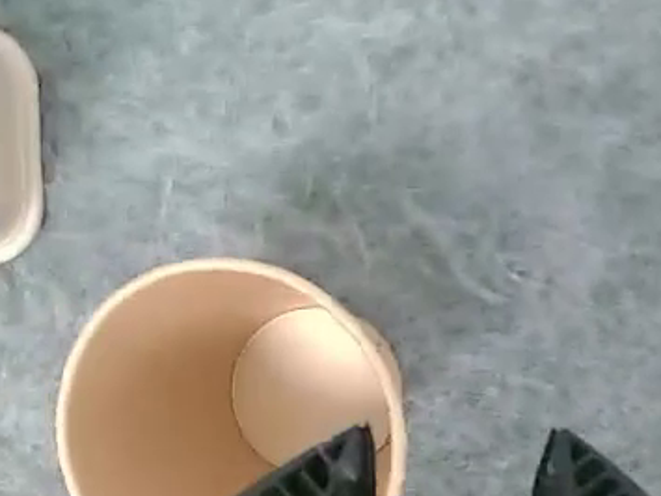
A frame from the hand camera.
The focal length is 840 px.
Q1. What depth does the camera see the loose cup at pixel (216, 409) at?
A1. That's 0.245 m.

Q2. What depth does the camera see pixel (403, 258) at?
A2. That's 0.260 m.

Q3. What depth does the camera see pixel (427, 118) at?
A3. That's 0.262 m.

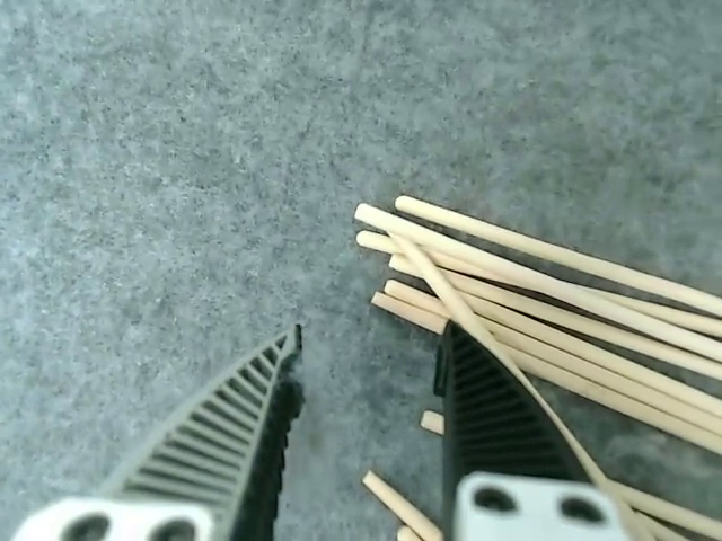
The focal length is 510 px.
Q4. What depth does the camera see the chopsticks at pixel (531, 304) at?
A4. That's 0.152 m.

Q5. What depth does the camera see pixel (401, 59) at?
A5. That's 0.162 m.

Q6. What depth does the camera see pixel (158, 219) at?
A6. That's 0.160 m.

